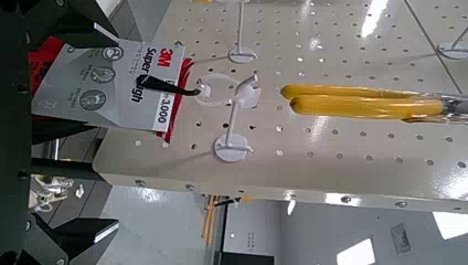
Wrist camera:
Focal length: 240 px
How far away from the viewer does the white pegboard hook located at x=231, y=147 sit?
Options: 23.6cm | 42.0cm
23.6cm
